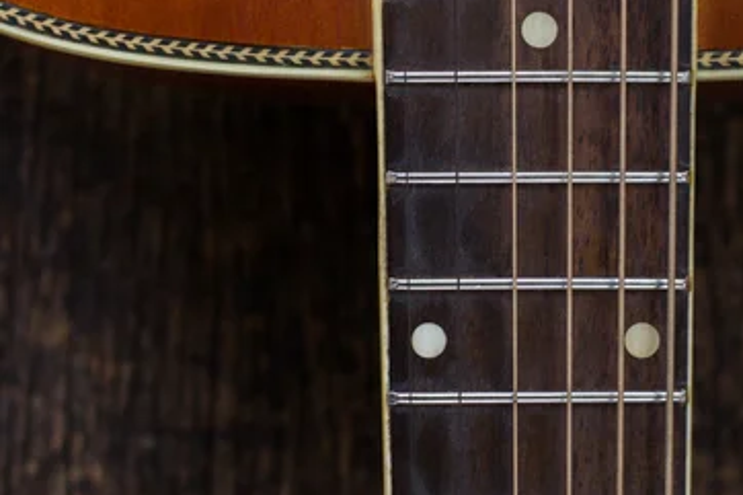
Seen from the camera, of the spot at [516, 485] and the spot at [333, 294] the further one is the spot at [333, 294].
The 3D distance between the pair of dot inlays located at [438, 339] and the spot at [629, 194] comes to 4.2 centimetres.
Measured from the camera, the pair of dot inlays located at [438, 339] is 39.1 centimetres away.
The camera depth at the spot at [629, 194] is 39.0 centimetres.
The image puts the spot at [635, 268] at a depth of 39.2 centimetres.
